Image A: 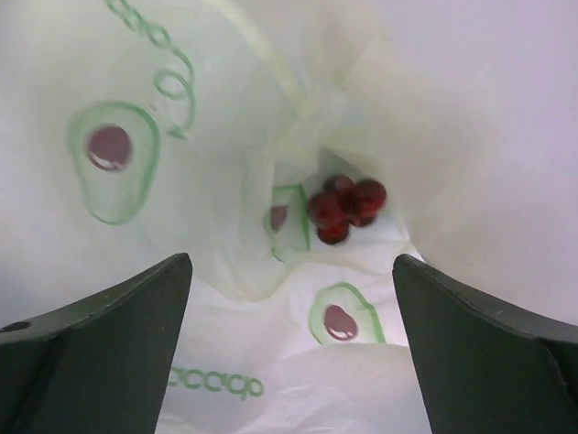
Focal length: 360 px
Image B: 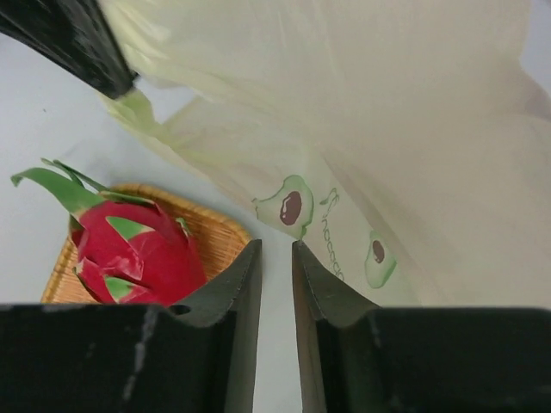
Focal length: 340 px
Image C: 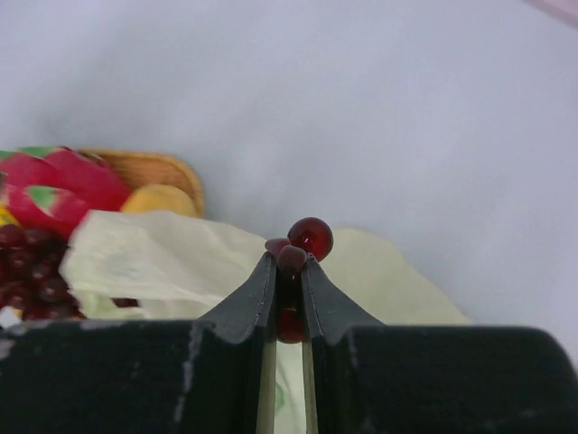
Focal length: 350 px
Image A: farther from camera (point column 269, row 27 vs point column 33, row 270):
Point column 33, row 270.
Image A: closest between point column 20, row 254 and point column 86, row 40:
Point column 86, row 40.
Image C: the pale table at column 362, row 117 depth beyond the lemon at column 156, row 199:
11 centimetres.
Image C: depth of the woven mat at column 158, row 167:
40 centimetres.
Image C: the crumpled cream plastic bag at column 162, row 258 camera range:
22 centimetres.
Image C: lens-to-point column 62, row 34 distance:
47 centimetres.
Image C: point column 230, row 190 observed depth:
41 centimetres.
